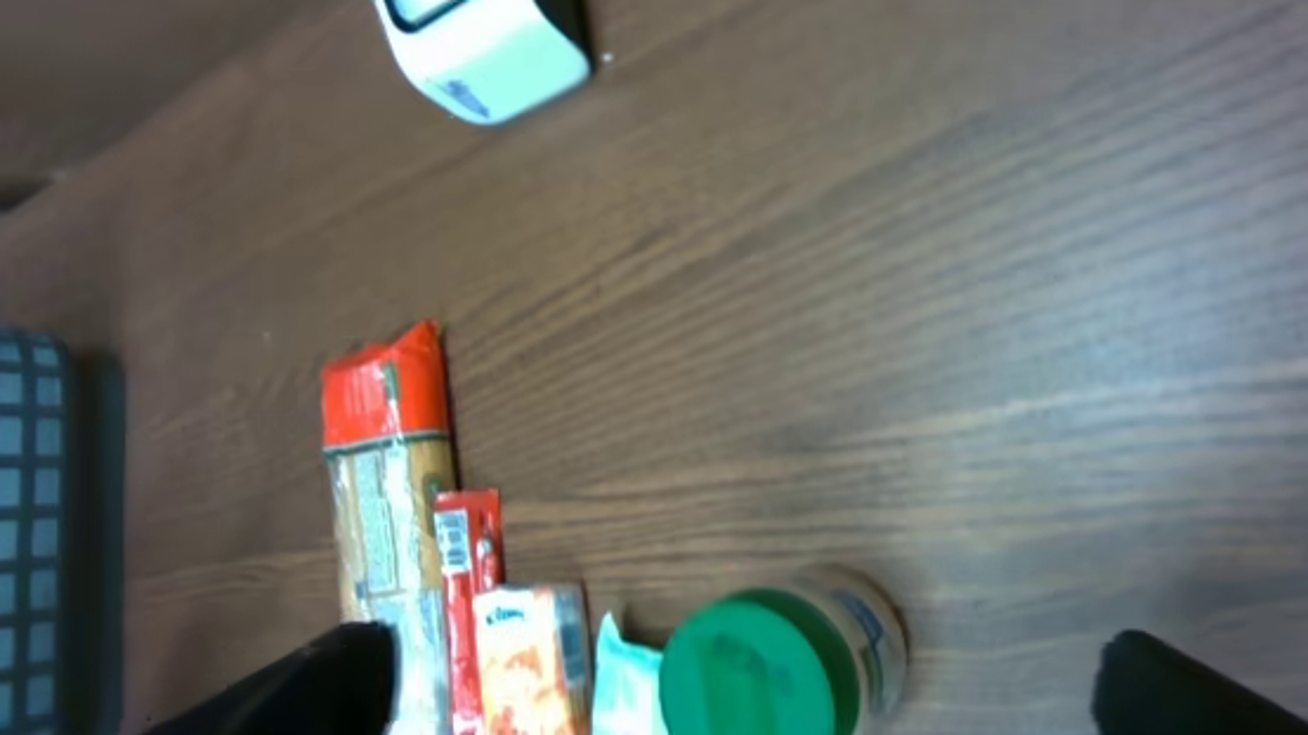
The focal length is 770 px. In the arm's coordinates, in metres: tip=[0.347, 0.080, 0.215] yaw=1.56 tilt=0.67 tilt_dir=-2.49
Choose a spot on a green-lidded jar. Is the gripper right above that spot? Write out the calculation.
Green-lidded jar: pixel (785, 662)
Spot straight below the gripper: (1007, 521)
Gap right in the picture ≈ -0.058 m
Gap up in the picture ≈ -0.041 m
Picture right, in the arm's axes = (cos(yaw), sin(yaw)) = (cos(1.56), sin(1.56)) = (0.011, 1.000)
Picture up, in the arm's axes = (-sin(yaw), cos(yaw)) = (-1.000, 0.011)
Move = gap right × picture right + gap up × picture up = -0.058 × (0.011, 1.000) + (-0.041) × (-1.000, 0.011) = (0.040, -0.058) m
Target = tip + move = (0.347, 0.080) + (0.040, -0.058) = (0.387, 0.022) m
Distance to move = √(0.040² + (-0.058)²) = 0.070 m
Lined up (within 0.02 m)? 0.070 ≥ 0.02, so no
